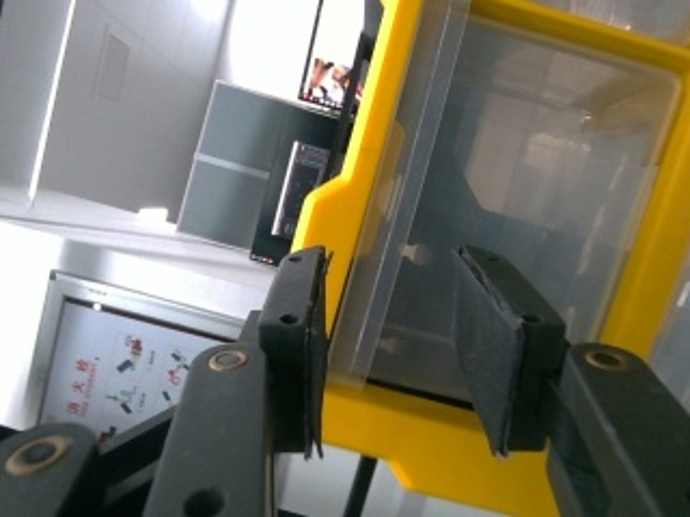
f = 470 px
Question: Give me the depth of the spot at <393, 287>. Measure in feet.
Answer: Roughly 0.4 ft.

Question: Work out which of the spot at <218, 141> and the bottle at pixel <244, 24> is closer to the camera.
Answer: This photo doesn't show any bottle.

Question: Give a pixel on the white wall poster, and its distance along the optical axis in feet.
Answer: <117, 367>, 4.7 ft

